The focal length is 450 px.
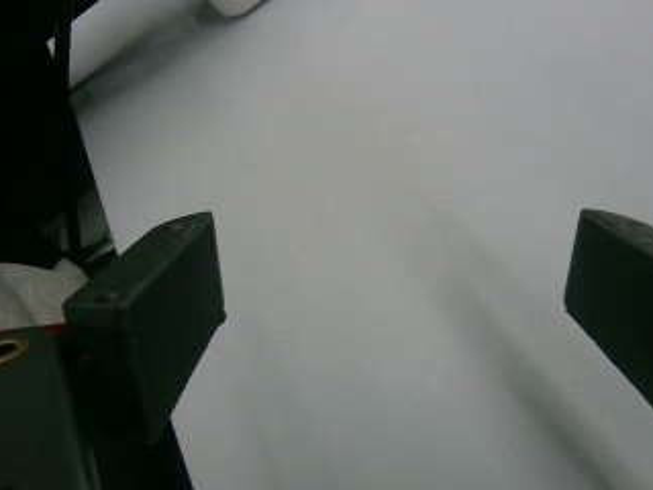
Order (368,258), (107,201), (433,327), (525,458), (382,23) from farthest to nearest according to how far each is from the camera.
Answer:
(107,201)
(382,23)
(368,258)
(433,327)
(525,458)

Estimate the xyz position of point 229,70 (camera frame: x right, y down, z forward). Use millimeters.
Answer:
(-66, -121, 313)

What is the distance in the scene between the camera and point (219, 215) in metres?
0.243

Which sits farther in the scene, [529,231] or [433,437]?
[529,231]

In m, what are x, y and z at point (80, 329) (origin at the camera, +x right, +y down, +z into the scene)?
(-0.036, 0.013, 0.068)

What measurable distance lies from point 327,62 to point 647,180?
0.189 meters

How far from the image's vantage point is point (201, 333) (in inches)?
3.62

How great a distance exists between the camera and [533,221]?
0.165 metres

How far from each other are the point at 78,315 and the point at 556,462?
12.9 cm

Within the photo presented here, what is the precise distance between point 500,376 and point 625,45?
160 mm

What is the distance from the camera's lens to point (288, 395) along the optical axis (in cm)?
17.2

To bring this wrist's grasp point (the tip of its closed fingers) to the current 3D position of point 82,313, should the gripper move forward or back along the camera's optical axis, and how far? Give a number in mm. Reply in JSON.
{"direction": "back", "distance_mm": 44}

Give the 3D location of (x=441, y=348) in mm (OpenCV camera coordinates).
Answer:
(41, 37, 156)

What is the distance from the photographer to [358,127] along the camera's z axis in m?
0.232

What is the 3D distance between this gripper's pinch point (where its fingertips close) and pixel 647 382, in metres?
0.057

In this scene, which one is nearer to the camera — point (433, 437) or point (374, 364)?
point (433, 437)

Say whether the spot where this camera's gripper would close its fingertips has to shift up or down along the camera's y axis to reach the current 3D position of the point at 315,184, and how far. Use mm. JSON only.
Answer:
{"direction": "up", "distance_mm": 37}

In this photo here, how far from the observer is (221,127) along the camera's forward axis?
28.4 cm

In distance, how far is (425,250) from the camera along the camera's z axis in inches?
7.03

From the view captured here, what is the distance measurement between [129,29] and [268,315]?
14.00 inches

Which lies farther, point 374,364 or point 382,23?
point 382,23

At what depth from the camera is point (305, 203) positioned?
220 millimetres

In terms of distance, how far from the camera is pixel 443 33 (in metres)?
0.242

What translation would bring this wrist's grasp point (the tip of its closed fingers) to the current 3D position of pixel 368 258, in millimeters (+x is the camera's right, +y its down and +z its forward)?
(0, -1, 77)

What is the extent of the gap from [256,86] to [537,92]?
17.3 centimetres

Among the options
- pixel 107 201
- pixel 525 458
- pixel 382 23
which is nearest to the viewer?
pixel 525 458

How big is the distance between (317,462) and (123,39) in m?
0.409
